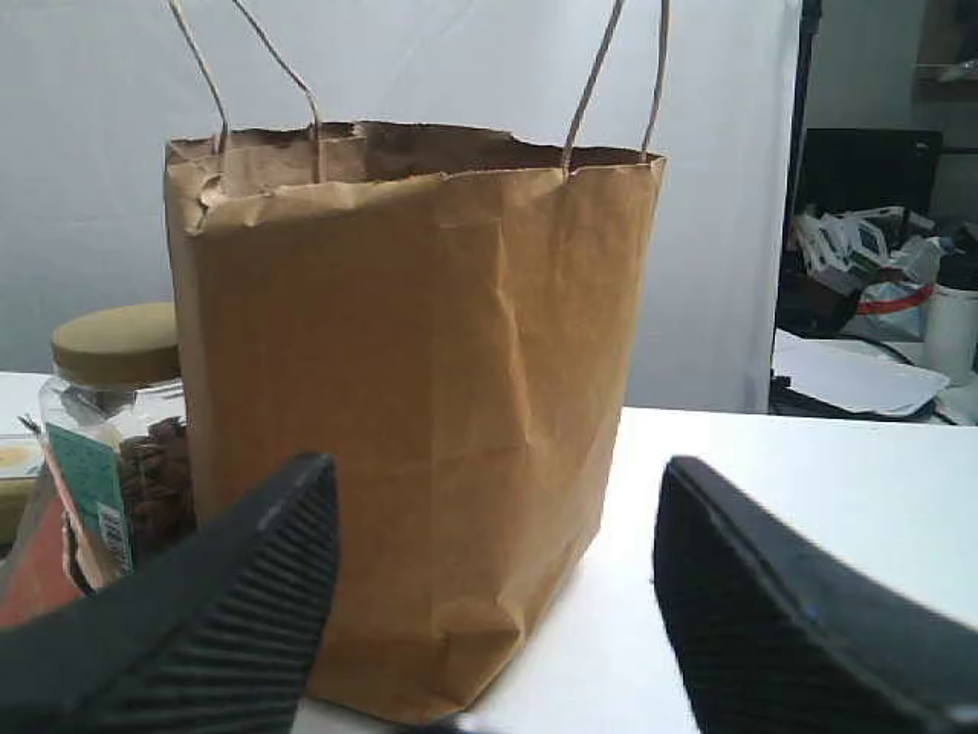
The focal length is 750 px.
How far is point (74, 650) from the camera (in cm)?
6.2
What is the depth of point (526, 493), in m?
0.32
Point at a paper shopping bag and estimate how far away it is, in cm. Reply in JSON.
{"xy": [414, 398], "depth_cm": 29.6}
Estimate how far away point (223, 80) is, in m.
0.92
